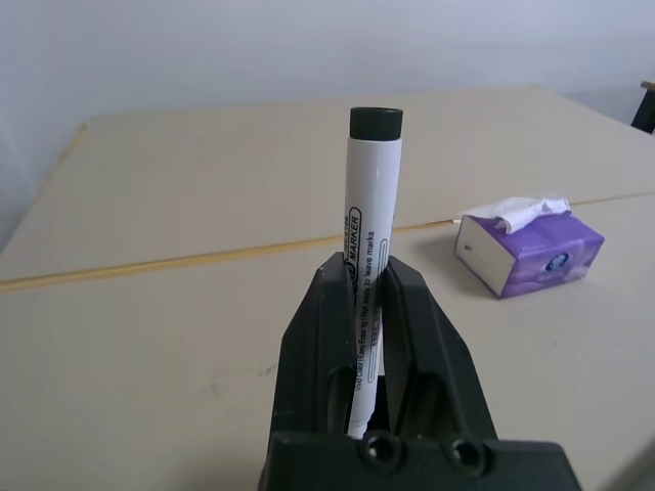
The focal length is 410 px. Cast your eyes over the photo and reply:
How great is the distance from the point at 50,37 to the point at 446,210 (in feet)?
2.692

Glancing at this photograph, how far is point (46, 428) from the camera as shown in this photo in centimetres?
31.9

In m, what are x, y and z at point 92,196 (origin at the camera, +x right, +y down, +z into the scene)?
(-0.348, -0.076, 0.600)

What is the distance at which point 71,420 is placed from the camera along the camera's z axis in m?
0.324

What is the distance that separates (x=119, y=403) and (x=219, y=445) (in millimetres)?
97

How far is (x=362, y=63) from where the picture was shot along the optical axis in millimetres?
981

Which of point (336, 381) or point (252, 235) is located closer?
point (336, 381)

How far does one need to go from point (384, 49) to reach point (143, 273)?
807 mm

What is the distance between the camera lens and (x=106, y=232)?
0.529 metres

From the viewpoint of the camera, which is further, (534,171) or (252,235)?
(534,171)

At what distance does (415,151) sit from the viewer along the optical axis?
29.11 inches

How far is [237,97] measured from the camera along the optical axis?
94.3cm

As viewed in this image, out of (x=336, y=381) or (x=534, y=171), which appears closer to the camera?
(x=336, y=381)

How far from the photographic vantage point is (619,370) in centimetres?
36.6

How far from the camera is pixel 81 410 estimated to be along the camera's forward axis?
332 millimetres

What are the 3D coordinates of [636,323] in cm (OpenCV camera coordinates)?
(31.9, 7.8, 41.1)

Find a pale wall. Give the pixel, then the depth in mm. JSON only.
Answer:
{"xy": [306, 46], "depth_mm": 929}

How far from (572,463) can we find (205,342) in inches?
12.63
